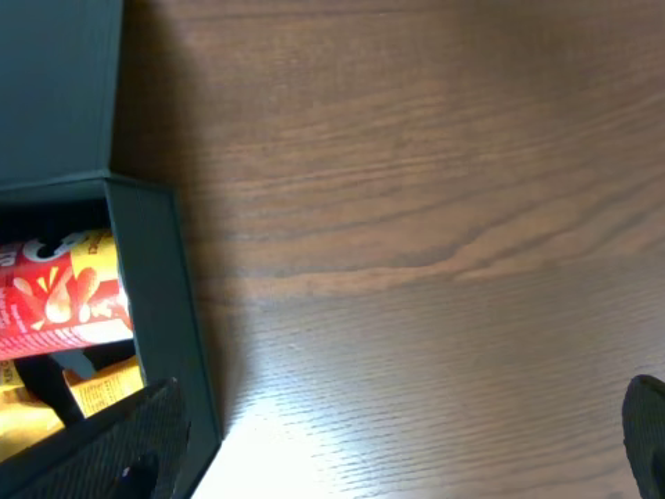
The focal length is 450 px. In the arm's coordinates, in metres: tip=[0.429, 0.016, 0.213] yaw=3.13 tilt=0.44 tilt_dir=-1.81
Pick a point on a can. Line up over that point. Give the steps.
Can: at (43, 298)
Spot straight below the gripper: (366, 297)
Gap right in the picture ≈ -0.154 m
Gap up in the picture ≈ 0.010 m
Picture right, in the arm's axes = (cos(yaw), sin(yaw)) = (cos(3.13), sin(3.13)) = (-1.000, 0.012)
Picture up, in the arm's axes = (-sin(yaw), cos(yaw)) = (-0.012, -1.000)
Move = gap right × picture right + gap up × picture up = -0.154 × (-1.000, 0.012) + 0.010 × (-0.012, -1.000) = (0.154, -0.012) m
Goal = tip + move = (0.429, 0.016) + (0.154, -0.012) = (0.583, 0.004) m
Length of the move = √(0.154² + (-0.012)²) = 0.154 m
Lined up to begin with (within 0.02 m)? 0.154 ≥ 0.02, so no
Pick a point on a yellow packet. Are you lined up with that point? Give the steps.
Yellow packet: at (117, 381)
Spot straight below the gripper: (366, 297)
Gap right in the picture ≈ -0.138 m
Gap up in the picture ≈ -0.039 m
Picture right, in the arm's axes = (cos(yaw), sin(yaw)) = (cos(3.13), sin(3.13)) = (-1.000, 0.012)
Picture up, in the arm's axes = (-sin(yaw), cos(yaw)) = (-0.012, -1.000)
Move = gap right × picture right + gap up × picture up = -0.138 × (-1.000, 0.012) + (-0.039) × (-0.012, -1.000) = (0.138, 0.037) m
Goal = tip + move = (0.429, 0.016) + (0.138, 0.037) = (0.567, 0.053) m
Length of the move = √(0.138² + 0.037²) = 0.143 m
Lined up (within 0.02 m)? 0.143 ≥ 0.02, so no
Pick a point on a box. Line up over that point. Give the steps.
Box: at (39, 186)
Spot straight below the gripper: (366, 297)
Gap right in the picture ≈ -0.157 m
Gap up in the picture ≈ 0.063 m
Picture right, in the arm's axes = (cos(yaw), sin(yaw)) = (cos(3.13), sin(3.13)) = (-1.000, 0.012)
Picture up, in the arm's axes = (-sin(yaw), cos(yaw)) = (-0.012, -1.000)
Move = gap right × picture right + gap up × picture up = -0.157 × (-1.000, 0.012) + 0.063 × (-0.012, -1.000) = (0.156, -0.065) m
Goal = tip + move = (0.429, 0.016) + (0.156, -0.065) = (0.585, -0.049) m
Length of the move = √(0.156² + (-0.065)²) = 0.169 m
Lined up to begin with (within 0.02 m)? 0.169 ≥ 0.02, so no
